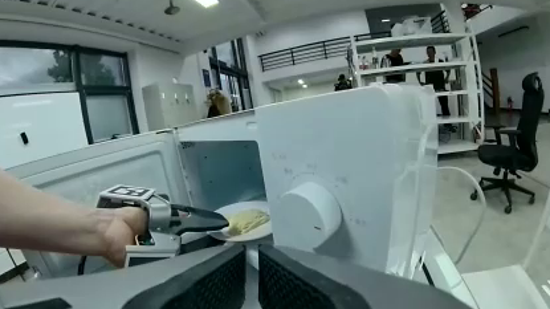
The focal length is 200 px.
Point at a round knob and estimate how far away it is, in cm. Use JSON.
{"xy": [309, 214], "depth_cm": 10.2}
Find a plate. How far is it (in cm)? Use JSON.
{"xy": [252, 236], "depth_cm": 29.6}
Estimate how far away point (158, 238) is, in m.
0.209
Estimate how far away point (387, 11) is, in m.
4.650
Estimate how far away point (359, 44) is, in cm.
235.0
